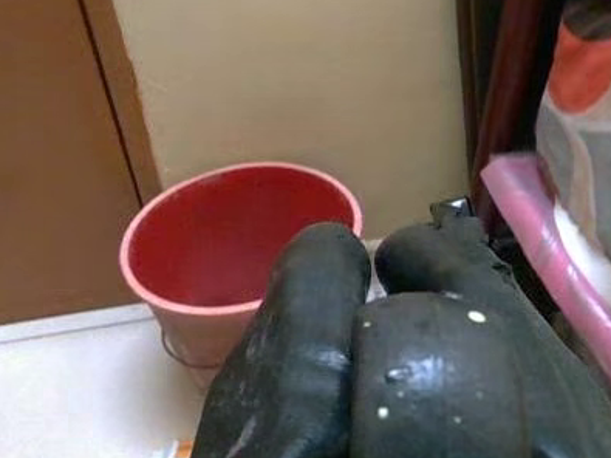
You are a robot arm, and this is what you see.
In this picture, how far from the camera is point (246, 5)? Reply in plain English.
About 0.77 meters from the camera.

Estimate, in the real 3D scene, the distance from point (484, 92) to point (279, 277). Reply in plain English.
~0.79 meters

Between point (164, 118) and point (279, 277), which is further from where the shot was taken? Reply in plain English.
Point (164, 118), I'd say.

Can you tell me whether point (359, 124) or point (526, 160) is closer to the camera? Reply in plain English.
Looks like point (526, 160).

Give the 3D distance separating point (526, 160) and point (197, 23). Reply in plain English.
Around 0.43 meters.

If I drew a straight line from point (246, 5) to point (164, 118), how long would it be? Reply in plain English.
Close to 0.19 meters.

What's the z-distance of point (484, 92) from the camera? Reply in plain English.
Roughly 0.81 meters.

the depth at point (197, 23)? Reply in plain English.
I'd estimate 0.78 meters.

